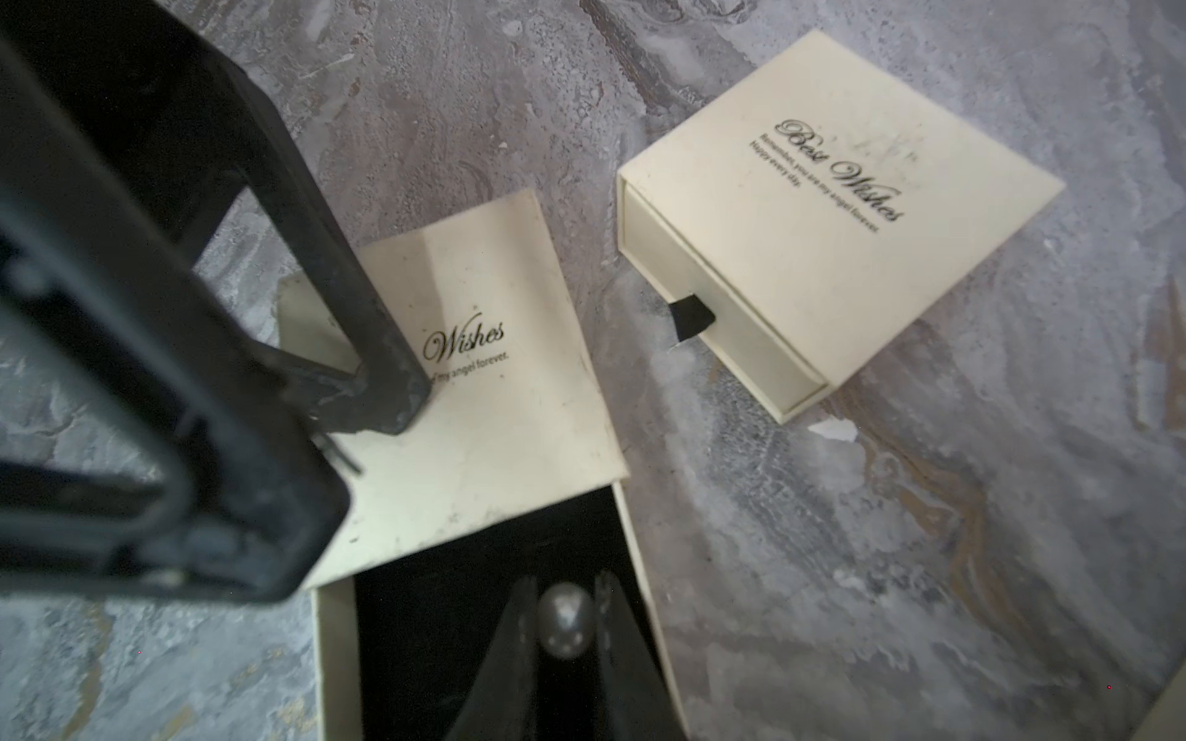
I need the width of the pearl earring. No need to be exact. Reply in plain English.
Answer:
The breadth of the pearl earring is about 1 centimetre.
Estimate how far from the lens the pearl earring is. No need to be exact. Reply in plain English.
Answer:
Relative to the camera, the pearl earring sits at a depth of 8 centimetres.
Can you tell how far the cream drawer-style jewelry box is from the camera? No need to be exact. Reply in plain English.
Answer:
In camera coordinates, the cream drawer-style jewelry box has a depth of 10 centimetres.
